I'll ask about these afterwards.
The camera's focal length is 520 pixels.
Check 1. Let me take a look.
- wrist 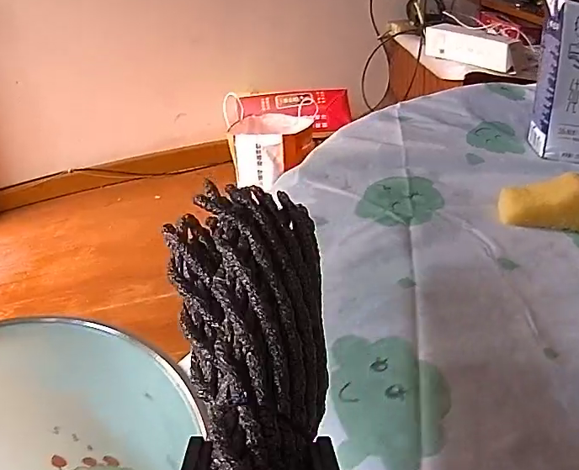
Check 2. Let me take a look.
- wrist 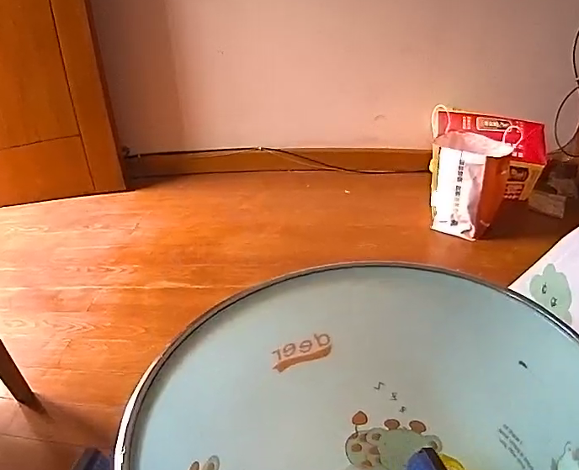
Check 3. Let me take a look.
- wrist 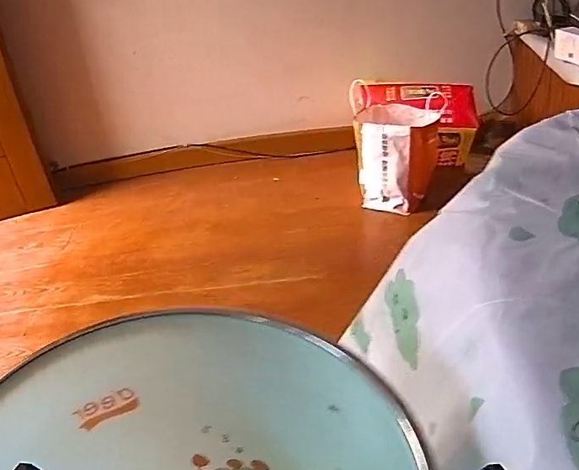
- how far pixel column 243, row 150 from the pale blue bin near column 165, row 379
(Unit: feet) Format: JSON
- {"result_ft": 5.0}
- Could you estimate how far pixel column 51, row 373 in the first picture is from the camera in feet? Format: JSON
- {"result_ft": 0.9}
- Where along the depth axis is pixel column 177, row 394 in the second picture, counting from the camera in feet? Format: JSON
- {"result_ft": 0.7}
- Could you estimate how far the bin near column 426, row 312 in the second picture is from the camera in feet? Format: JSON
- {"result_ft": 0.9}
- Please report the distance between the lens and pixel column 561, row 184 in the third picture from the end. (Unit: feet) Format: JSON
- {"result_ft": 0.9}
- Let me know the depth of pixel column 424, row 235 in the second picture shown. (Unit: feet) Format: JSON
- {"result_ft": 4.7}
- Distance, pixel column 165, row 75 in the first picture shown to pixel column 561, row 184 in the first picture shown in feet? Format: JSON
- {"result_ft": 4.9}
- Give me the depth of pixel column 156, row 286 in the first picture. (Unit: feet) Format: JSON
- {"result_ft": 4.1}
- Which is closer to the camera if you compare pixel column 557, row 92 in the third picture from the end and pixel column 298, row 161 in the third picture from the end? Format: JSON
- {"result": "pixel column 557, row 92 in the third picture from the end"}
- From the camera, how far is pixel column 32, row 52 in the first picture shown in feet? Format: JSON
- {"result_ft": 4.6}
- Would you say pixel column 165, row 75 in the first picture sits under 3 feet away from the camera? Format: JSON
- {"result": false}
